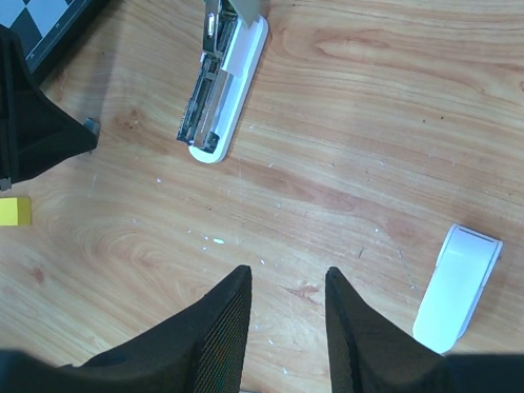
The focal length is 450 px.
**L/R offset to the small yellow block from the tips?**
For the small yellow block: 10.5 inches left.

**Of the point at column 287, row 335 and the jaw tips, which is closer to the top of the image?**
The jaw tips are nearer the top of the image than the point at column 287, row 335.

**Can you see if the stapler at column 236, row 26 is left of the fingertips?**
Yes

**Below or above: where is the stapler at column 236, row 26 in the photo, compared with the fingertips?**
The stapler at column 236, row 26 appears above the fingertips in the photo.

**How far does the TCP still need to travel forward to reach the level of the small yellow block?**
About 7.2 inches along the axis.

